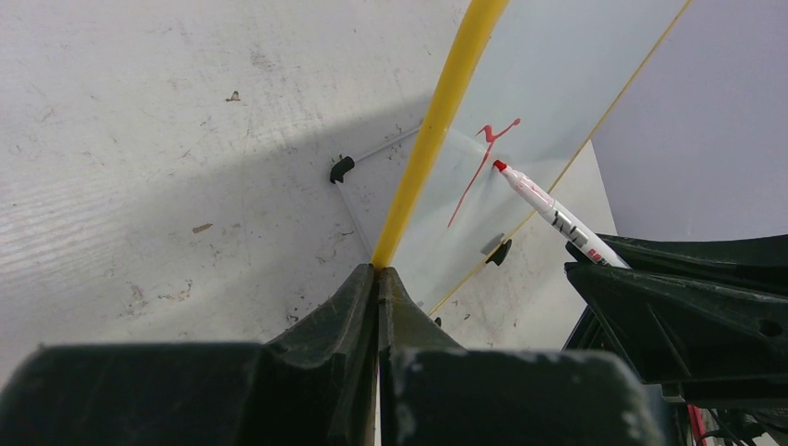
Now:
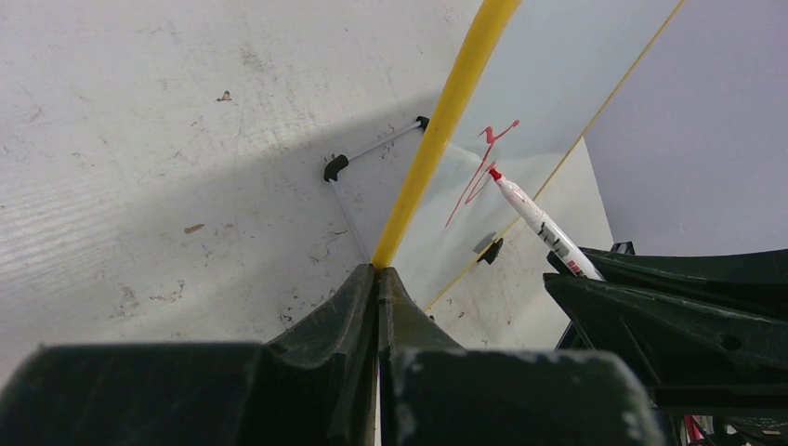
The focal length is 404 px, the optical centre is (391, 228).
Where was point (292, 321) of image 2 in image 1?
[297, 321]
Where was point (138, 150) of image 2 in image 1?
[148, 149]
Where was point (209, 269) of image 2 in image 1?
[217, 269]
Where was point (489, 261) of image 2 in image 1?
[497, 263]
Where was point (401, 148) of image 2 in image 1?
[409, 149]
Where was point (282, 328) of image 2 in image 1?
[285, 328]
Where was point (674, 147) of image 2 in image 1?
[682, 149]
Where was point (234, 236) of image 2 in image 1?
[242, 236]
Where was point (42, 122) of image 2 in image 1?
[54, 121]
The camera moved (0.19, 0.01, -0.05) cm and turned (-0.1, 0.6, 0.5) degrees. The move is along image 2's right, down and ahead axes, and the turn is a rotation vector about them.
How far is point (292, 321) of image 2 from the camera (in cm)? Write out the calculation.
Match in image 1: (297, 321)
Lens distortion: small
Corrected for the turn = (297, 321) rotated by (0.1, -0.6, -0.5) degrees = (293, 321)
Parallax in x = 293 - 292 = 1 px, too small to triangulate
Estimated depth ≈ 28.6 cm
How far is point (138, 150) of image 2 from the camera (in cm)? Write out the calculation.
Match in image 1: (148, 149)
Lens distortion: small
Corrected for the turn = (148, 149) rotated by (0.1, -0.6, -0.5) degrees = (141, 150)
Parallax in x = 141 - 138 = 3 px, too small to triangulate
Estimated depth ≈ 23.0 cm
